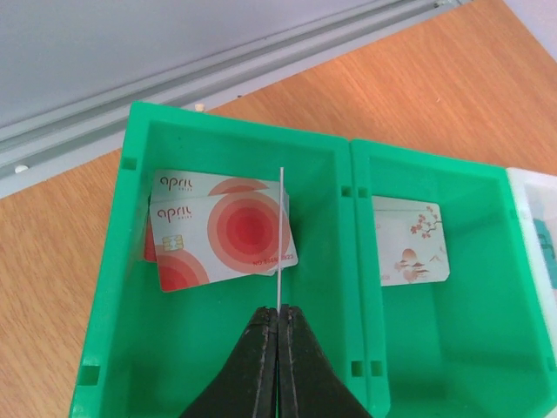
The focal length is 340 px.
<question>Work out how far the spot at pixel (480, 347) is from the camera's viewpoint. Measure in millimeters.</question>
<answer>227</answer>
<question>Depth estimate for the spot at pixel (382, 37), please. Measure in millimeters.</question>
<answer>366</answer>
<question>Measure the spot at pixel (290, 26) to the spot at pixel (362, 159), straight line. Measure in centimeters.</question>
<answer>23.9</answer>
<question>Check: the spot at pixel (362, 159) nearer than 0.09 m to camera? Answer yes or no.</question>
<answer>No.</answer>
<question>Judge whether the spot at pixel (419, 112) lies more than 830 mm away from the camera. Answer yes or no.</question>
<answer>No.</answer>
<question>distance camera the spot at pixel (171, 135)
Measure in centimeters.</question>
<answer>18.0</answer>
